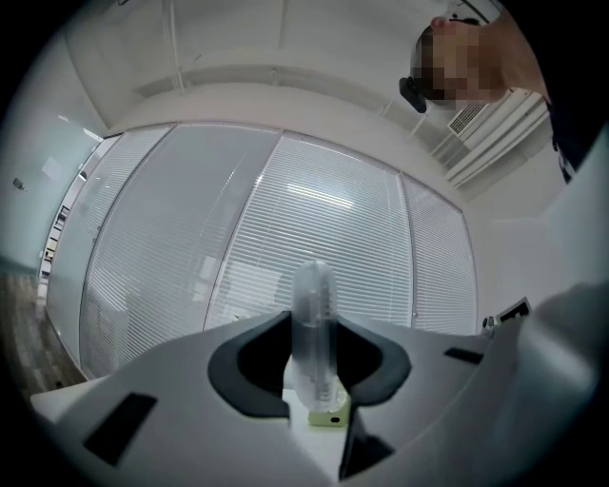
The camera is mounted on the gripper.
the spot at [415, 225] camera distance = 0.84 metres
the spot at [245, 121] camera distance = 0.85 metres
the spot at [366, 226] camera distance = 0.77 metres
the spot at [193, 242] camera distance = 0.57 metres
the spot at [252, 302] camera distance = 0.55 metres
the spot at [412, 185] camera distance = 0.98 metres
